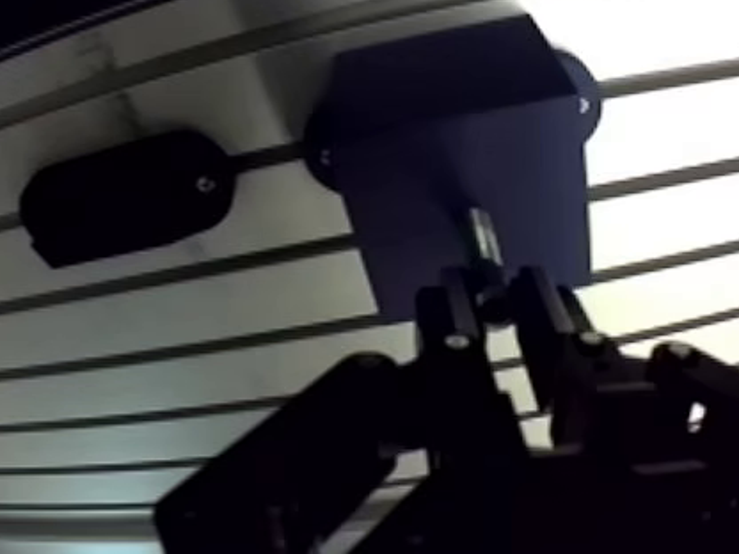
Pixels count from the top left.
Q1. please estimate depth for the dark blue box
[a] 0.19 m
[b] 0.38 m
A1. [a] 0.19 m

